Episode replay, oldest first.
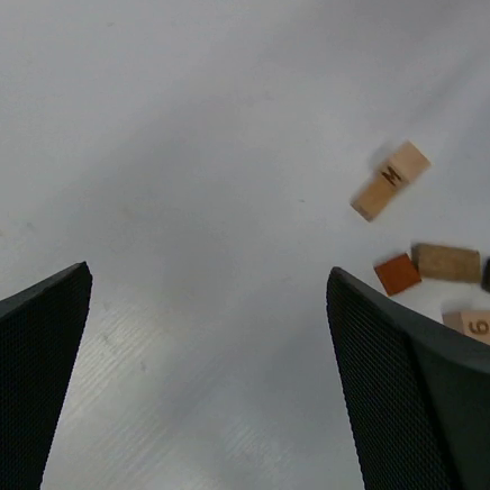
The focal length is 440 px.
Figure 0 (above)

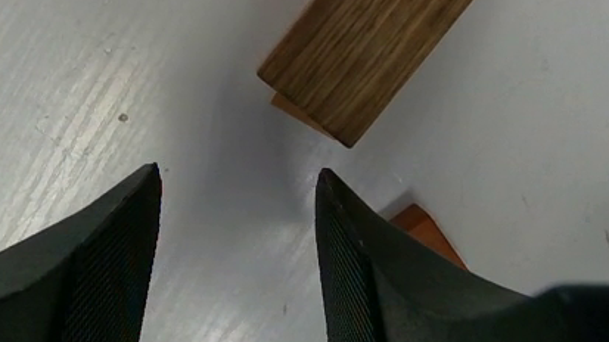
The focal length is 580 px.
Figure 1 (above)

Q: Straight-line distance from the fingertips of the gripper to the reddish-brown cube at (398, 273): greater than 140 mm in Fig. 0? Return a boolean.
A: true
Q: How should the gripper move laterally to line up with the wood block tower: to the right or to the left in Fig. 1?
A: right
